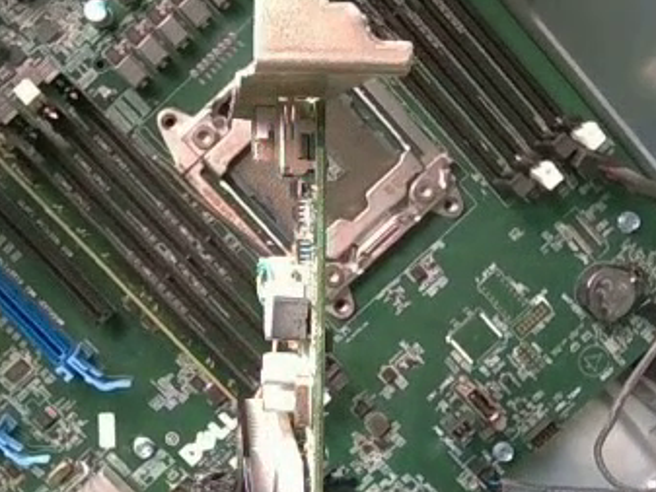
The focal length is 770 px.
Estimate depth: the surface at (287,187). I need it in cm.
28.5cm

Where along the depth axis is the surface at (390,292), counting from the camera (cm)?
29.7cm

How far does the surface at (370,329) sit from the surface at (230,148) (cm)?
8.7cm

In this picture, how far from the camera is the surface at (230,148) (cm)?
27.8cm

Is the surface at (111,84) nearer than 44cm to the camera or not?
yes

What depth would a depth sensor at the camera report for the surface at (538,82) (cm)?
29.4cm

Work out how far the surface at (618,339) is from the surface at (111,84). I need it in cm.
21.8cm

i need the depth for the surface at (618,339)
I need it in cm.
31.4cm

